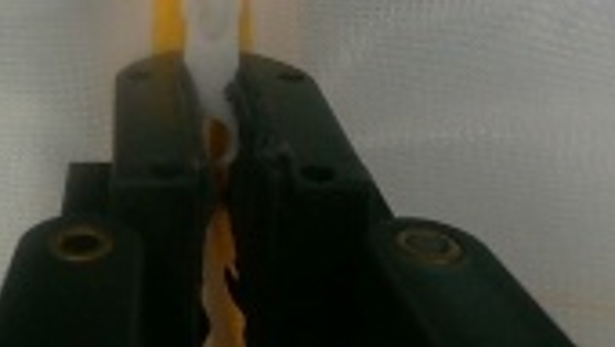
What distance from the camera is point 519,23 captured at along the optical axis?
0.138m

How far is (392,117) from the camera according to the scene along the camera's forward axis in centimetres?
11.4

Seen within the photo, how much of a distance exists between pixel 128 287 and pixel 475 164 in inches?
2.66

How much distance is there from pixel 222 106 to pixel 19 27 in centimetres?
3.0

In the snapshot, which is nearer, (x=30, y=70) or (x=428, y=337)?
(x=428, y=337)

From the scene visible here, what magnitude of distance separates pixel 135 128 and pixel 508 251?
0.061 m

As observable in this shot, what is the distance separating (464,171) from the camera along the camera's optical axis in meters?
0.118

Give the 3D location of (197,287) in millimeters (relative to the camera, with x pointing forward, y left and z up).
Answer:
(79, 11, -11)

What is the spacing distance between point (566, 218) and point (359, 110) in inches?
1.31

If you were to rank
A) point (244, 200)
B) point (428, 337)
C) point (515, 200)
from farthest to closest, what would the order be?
point (515, 200) > point (244, 200) > point (428, 337)

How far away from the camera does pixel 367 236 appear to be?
0.076m

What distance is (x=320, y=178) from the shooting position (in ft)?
0.256

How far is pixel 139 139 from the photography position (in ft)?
0.262

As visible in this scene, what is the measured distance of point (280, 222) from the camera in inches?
2.99

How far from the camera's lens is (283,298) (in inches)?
3.10

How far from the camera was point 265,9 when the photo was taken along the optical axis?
109 mm

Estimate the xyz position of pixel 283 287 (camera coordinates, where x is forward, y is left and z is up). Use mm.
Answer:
(78, 3, -11)

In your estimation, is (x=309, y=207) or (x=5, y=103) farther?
(x=5, y=103)

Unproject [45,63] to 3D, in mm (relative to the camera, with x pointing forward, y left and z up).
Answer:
(101, 35, 15)

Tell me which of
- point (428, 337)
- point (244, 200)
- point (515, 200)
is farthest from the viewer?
point (515, 200)

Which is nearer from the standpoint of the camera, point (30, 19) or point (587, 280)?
point (30, 19)

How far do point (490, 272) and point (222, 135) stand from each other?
37 mm
